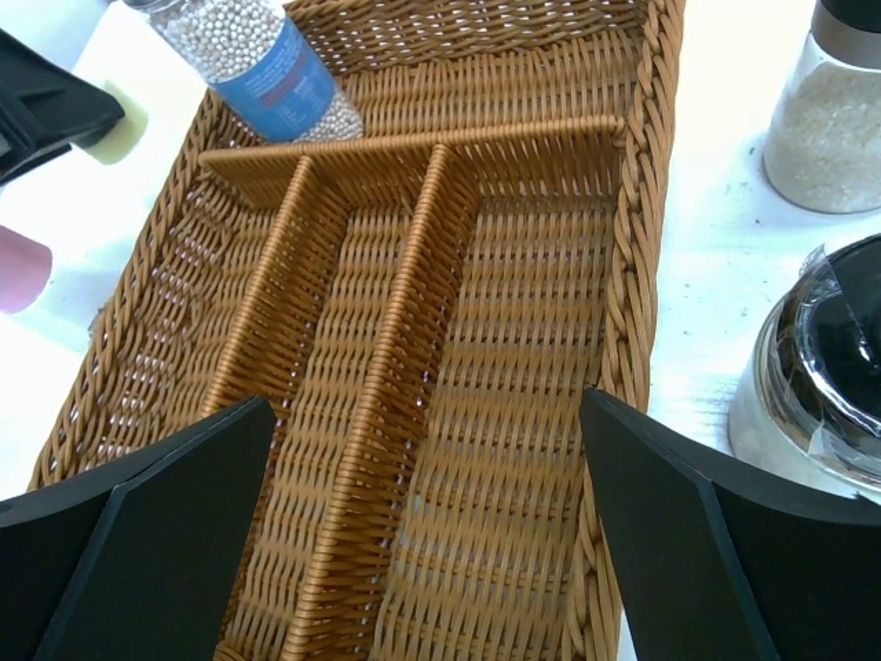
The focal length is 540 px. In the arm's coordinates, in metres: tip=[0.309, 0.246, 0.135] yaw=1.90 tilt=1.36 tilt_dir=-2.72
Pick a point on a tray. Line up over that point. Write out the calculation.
Tray: at (640, 207)
Where the gripper would land: (528, 478)
Offset right in the picture ≈ 0.066 m
Offset up in the picture ≈ 0.086 m
Picture right, in the arm's axes = (cos(yaw), sin(yaw)) = (cos(1.90), sin(1.90)) = (-0.323, 0.946)
Picture up, in the arm's axes = (-sin(yaw), cos(yaw)) = (-0.946, -0.323)
Move = offset right × picture right + offset up × picture up = 0.066 × (-0.323, 0.946) + 0.086 × (-0.946, -0.323) = (-0.103, 0.035) m
Goal = tip + move = (0.309, 0.246) + (-0.103, 0.035) = (0.206, 0.281) m
Distance to move = √((-0.103)² + 0.035²) = 0.109 m
Lined up already (within 0.02 m)? 0.109 ≥ 0.02, so no
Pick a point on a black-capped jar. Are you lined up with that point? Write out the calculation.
Black-capped jar: at (819, 386)
Where the gripper would land: (528, 478)
Offset right in the picture ≈ 0.094 m
Offset up in the picture ≈ -0.007 m, ignoring height (the point only appears above the landing spot because of the viewpoint)
Picture right, in the arm's axes = (cos(yaw), sin(yaw)) = (cos(1.90), sin(1.90)) = (-0.323, 0.946)
Picture up, in the arm's axes = (-sin(yaw), cos(yaw)) = (-0.946, -0.323)
Move = offset right × picture right + offset up × picture up = 0.094 × (-0.323, 0.946) + (-0.007) × (-0.946, -0.323) = (-0.024, 0.091) m
Goal = tip + move = (0.309, 0.246) + (-0.024, 0.091) = (0.285, 0.337) m
Distance to move = √((-0.024)² + 0.091²) = 0.094 m
Lined up (within 0.02 m)? 0.094 ≥ 0.02, so no
